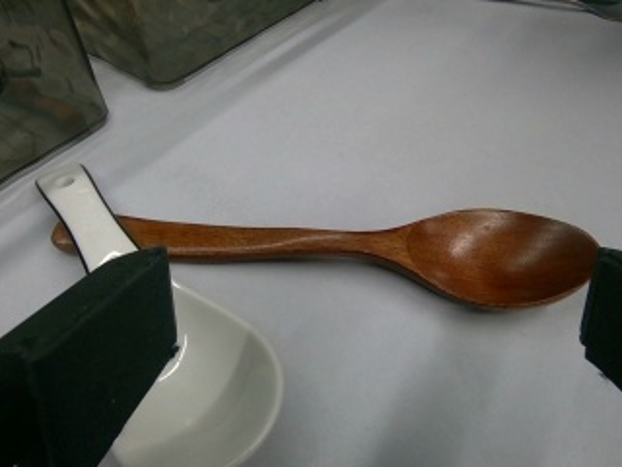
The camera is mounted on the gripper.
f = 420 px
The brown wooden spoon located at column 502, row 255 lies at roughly 14.8 cm from the camera.
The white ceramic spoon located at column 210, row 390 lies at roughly 11.7 cm from the camera.
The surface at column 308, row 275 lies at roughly 15.0 cm from the camera.
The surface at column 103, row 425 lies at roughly 6.7 cm from the camera.
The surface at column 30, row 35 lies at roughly 14.8 cm from the camera.
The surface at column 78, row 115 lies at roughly 17.8 cm from the camera.
